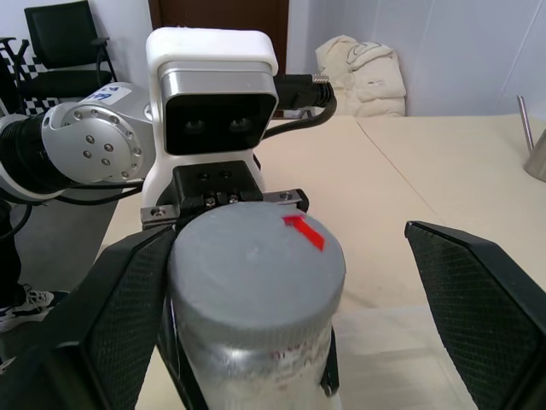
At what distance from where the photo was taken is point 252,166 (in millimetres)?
170

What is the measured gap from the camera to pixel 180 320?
0.284 ft

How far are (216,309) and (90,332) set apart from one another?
0.093 ft

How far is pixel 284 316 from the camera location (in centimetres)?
7.6

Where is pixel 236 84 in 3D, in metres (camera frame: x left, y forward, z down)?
(0.010, 0.116, -0.039)

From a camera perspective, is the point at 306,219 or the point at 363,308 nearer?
the point at 306,219

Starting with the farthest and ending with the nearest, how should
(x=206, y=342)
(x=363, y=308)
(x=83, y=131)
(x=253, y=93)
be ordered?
(x=363, y=308), (x=83, y=131), (x=253, y=93), (x=206, y=342)

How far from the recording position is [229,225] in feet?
0.325

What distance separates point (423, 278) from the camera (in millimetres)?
94

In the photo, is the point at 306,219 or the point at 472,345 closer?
the point at 472,345

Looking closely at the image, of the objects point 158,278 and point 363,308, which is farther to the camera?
point 363,308

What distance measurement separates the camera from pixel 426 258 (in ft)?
0.300

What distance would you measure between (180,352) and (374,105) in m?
1.136

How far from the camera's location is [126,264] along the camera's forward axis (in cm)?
7.0

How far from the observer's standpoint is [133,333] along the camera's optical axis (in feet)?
0.228

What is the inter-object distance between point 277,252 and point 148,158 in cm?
16.4

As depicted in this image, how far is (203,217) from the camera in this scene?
0.103 meters

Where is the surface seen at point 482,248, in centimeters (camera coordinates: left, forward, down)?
(-4.7, 7.3, 1.1)

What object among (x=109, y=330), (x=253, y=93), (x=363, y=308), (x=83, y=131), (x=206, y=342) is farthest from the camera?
(x=363, y=308)

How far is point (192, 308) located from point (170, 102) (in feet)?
0.219

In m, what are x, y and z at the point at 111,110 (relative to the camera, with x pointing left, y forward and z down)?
(0.095, 0.209, -0.055)

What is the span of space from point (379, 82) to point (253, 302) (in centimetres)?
117.4

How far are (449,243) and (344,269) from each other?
26mm
